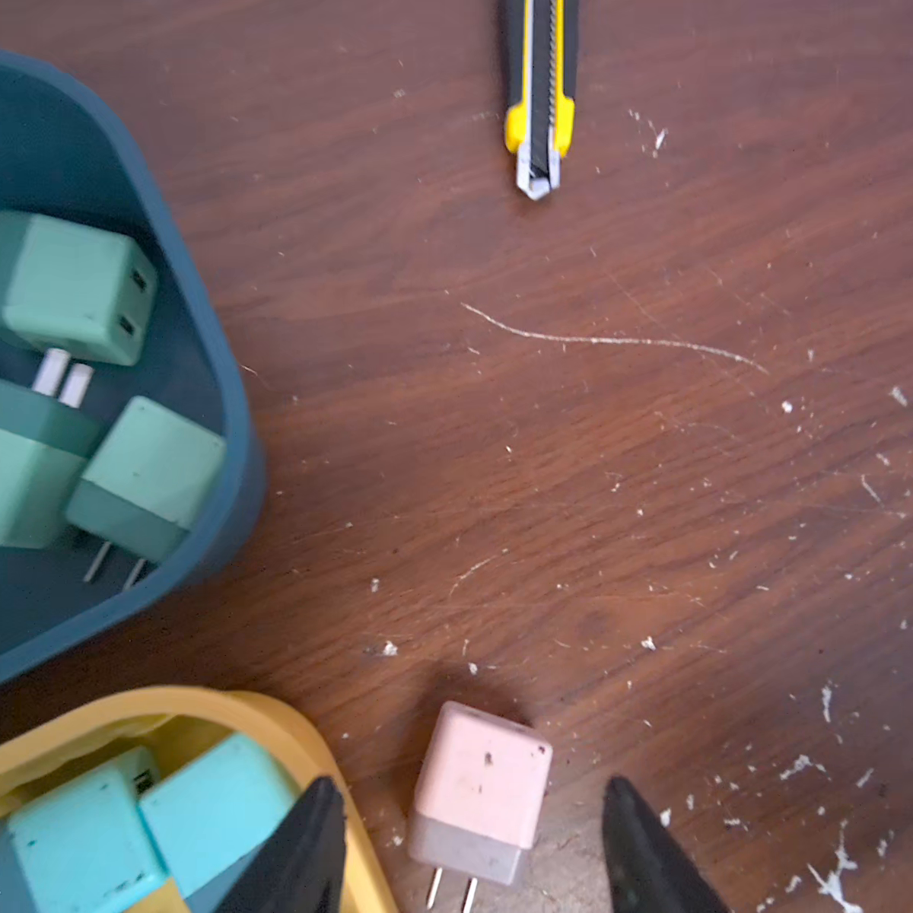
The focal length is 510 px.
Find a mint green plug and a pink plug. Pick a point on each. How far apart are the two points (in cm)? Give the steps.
Mint green plug: at (65, 280), depth ≈ 17.5 cm
Pink plug: at (487, 762), depth ≈ 17.1 cm
Difference across the image ≈ 20.9 cm
Depth difference = 17.5 − 17.1 = 0.4 cm
Straight-line distance = √(difference across the image² + depth difference²) = √(20.9² + 0.4²) = 20.9 cm
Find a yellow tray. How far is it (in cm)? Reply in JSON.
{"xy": [116, 720], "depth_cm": 12.7}
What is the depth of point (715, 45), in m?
0.26
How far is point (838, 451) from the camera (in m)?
0.24
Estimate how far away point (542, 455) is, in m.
0.22
